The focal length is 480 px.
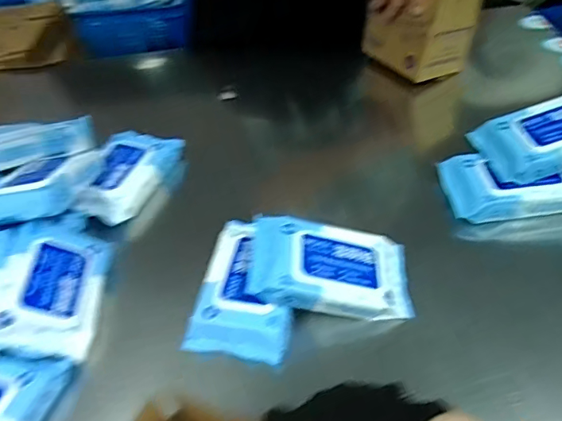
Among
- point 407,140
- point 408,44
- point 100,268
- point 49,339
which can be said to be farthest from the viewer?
point 407,140

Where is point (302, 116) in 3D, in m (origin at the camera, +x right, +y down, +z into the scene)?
(0.048, -0.210, 1.069)

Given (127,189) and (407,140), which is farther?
(407,140)

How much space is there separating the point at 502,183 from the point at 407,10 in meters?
0.34

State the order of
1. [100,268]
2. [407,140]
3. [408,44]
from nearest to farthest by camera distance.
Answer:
1. [100,268]
2. [408,44]
3. [407,140]

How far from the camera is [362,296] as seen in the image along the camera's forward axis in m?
0.53

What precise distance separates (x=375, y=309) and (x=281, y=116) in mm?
652

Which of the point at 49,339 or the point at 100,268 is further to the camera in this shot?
the point at 100,268

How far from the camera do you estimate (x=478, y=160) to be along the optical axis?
64.7 centimetres

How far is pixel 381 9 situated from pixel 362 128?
275 mm

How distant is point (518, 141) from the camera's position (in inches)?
24.09

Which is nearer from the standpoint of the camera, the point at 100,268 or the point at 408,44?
the point at 100,268

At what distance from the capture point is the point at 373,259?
0.56 metres

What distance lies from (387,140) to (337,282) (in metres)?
0.53

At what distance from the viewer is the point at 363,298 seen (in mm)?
527

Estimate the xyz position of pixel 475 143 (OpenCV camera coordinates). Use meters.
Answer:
(0.269, -0.093, 0.657)

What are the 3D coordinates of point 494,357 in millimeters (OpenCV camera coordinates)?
(243, 168, 543)

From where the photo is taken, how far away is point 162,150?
2.433ft

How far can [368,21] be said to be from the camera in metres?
0.84

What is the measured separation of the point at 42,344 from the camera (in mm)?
512

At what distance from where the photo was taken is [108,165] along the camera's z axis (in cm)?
69.8

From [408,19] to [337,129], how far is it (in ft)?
1.06

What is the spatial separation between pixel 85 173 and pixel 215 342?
1.025ft
